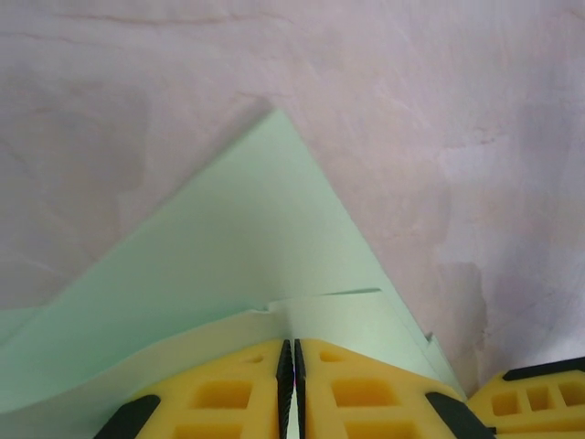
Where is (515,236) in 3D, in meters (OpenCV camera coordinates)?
(0.092, 0.006, 0.144)

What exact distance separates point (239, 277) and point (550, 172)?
0.467 ft

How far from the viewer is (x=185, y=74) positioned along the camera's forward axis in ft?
0.226

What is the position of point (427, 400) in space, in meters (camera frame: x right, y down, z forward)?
(0.024, 0.030, 0.060)

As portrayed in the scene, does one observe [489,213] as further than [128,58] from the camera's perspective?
Yes

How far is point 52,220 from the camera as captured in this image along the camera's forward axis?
0.062m

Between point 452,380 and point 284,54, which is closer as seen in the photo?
point 284,54

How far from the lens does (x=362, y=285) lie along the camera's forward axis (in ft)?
0.341

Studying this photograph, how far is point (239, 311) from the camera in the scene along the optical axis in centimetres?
8.5

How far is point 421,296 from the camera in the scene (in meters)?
0.120

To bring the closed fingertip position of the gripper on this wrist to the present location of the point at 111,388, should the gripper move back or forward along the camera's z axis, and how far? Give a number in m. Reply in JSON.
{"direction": "back", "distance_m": 0.020}

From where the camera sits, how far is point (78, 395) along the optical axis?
0.228 ft

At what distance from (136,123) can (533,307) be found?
0.596 feet

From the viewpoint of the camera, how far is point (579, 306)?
19.3 cm

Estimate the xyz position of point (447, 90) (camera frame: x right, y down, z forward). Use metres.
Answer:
(0.048, -0.039, 0.107)

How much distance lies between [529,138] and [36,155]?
0.513 feet

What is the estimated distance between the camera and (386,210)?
104mm

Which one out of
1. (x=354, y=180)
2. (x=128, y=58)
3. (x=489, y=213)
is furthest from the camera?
(x=489, y=213)

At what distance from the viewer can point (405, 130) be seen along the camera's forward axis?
102mm

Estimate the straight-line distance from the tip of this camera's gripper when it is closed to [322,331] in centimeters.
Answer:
1.2

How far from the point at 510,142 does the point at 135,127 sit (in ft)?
0.417

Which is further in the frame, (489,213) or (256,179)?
(489,213)

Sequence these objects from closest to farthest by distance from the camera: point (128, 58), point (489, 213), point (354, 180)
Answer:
point (128, 58), point (354, 180), point (489, 213)

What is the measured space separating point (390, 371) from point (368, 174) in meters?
0.050

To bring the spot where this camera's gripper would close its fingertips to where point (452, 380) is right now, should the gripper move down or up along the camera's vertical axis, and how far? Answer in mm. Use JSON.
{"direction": "down", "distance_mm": 28}

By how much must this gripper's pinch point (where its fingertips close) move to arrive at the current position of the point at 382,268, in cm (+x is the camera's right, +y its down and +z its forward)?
(2.8, -2.1, 1.4)

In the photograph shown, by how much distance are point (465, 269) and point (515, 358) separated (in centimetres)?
7.1
